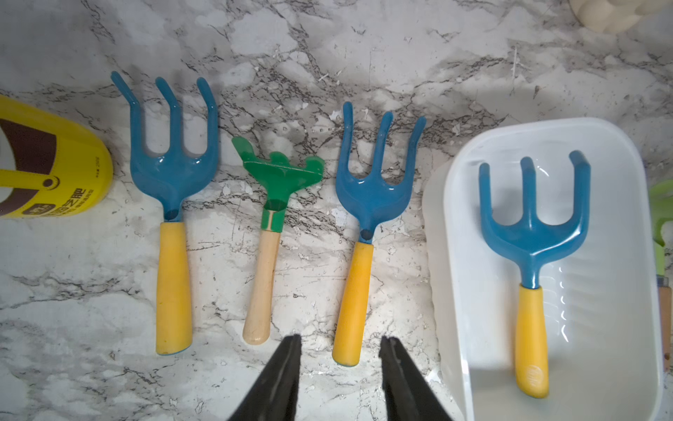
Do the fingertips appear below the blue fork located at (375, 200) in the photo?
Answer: Yes
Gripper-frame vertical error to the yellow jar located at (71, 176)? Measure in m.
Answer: Up by 0.035 metres
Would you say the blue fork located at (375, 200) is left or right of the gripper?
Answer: Right
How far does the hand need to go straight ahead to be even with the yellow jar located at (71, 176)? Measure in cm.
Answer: 9.7 centimetres
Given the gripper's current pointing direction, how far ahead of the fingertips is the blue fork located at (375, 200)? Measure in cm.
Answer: 13.8 centimetres
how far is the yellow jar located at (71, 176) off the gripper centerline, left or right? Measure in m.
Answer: Left by 0.189 metres
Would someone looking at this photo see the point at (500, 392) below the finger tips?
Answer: Yes
